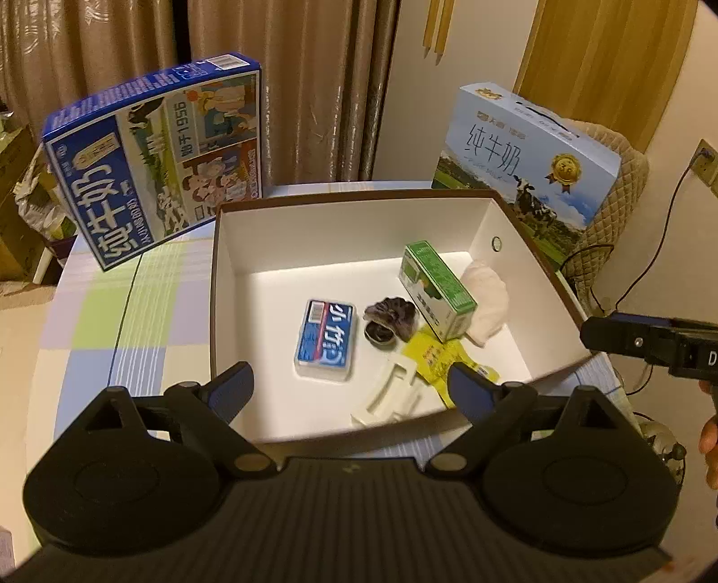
- Given 200 mm, is the yellow packet nearer the camera than that? (Use None if it's out of view.)
- No.
- Find a green carton. Give the pixel, then the depth in millimetres. (Use None if it's out of view.)
- column 438, row 288, 360 mm
- Point to the blue tissue pack. (Use None if it's out of view.)
- column 327, row 339
- The spot at column 514, row 132 — depth? (Unit: millimetres)
- 418 mm.
- How far back from the lens is the spot at column 231, row 299? (Unit: millimetres)
- 361 mm.
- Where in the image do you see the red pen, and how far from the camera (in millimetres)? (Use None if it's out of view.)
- None
